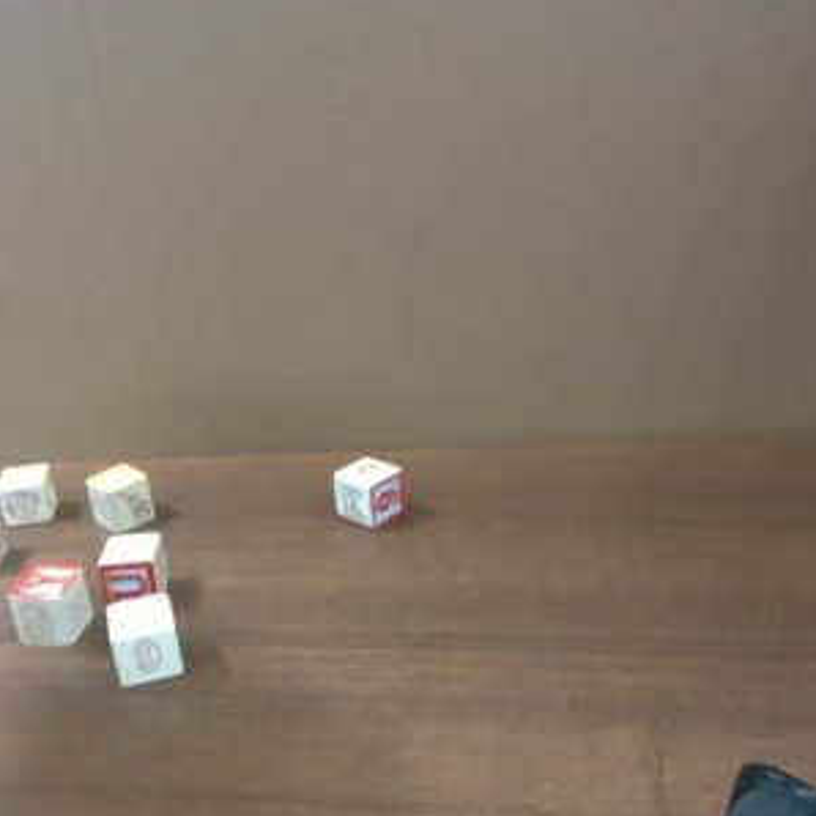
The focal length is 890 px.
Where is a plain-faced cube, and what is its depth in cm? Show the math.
Position in the image: (368, 483)
Opposite edges: (369, 458), (369, 527)
Size in pixels = 527 - 458 = 69 px
Physical size ~ 4.1 cm
Depth = focal length * physical size / size in pixels = 890 * 4.1 / 69 = 52.9 cm
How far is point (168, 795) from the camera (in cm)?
35.4
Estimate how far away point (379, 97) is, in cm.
53.8
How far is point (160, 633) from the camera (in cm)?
41.0
